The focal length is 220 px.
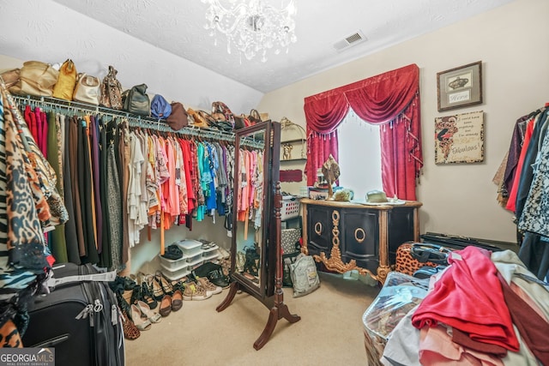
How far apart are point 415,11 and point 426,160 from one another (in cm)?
131

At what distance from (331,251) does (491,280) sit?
53.5 inches

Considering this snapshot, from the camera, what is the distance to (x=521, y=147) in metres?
1.62

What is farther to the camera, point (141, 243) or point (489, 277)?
point (141, 243)

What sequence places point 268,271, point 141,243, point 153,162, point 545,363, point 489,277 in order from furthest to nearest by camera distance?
1. point 141,243
2. point 153,162
3. point 268,271
4. point 489,277
5. point 545,363

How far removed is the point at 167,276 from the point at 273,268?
1.40m

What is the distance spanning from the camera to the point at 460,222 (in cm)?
203

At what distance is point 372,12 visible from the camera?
185 cm

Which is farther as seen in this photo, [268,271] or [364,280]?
[364,280]

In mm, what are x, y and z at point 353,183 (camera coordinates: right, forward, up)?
(989, 2730, 0)

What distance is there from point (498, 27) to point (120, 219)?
140 inches

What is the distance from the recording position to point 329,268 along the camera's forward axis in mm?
2197

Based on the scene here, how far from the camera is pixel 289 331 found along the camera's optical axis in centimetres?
169

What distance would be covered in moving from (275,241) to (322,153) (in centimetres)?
158

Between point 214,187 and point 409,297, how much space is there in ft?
6.65

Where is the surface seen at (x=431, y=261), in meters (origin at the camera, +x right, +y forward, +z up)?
(1.18, 1.65, -0.59)

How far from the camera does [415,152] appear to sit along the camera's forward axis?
219 centimetres

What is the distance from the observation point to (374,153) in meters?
2.56

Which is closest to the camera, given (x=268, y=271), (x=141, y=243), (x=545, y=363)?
(x=545, y=363)

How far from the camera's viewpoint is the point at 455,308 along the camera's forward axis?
32.9 inches

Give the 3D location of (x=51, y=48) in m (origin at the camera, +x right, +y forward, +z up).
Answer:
(-1.88, 1.85, 1.14)

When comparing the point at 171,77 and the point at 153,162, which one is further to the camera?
the point at 171,77

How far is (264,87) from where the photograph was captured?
334cm
